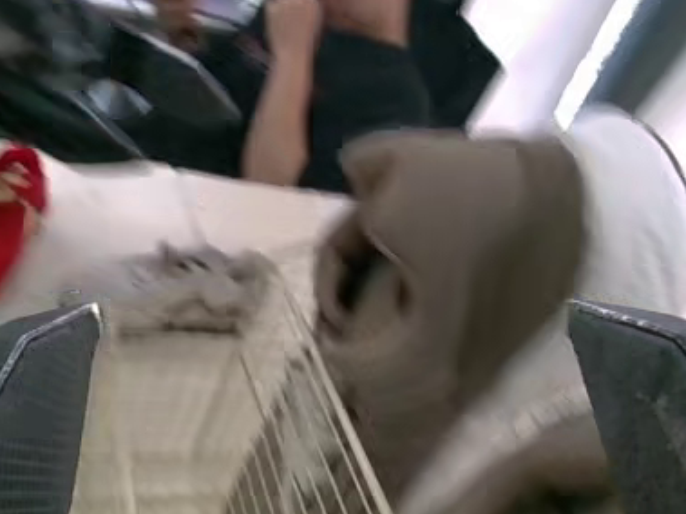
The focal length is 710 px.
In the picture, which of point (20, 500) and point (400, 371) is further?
point (400, 371)

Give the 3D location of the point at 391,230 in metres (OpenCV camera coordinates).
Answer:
(0.015, -0.008, 0.229)

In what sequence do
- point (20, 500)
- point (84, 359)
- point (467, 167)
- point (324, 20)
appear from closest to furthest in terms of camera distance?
point (20, 500) < point (84, 359) < point (467, 167) < point (324, 20)

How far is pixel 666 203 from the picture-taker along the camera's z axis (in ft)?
0.781

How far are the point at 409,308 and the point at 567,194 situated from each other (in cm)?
6.3

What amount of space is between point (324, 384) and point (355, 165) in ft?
0.300

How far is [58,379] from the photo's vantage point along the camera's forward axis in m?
0.084

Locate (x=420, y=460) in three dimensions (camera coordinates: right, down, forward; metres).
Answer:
(0.029, 0.078, 0.268)

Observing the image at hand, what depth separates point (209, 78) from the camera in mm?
339

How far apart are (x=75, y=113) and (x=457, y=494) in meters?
0.208

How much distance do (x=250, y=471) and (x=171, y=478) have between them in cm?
11.1

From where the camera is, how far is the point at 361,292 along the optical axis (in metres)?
0.281

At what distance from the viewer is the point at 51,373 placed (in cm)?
8.2

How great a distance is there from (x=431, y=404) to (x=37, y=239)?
46.4cm

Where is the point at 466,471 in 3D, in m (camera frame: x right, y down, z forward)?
(0.038, 0.067, 0.219)

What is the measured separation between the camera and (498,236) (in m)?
0.233

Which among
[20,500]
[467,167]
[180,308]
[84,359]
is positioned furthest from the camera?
[180,308]

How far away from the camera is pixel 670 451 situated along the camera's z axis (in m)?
0.079

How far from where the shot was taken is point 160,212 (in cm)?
71.4

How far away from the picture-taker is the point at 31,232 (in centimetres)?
55.6

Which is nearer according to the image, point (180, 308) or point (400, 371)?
point (400, 371)

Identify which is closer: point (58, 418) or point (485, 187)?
point (58, 418)

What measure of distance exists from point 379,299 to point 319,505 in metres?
0.090
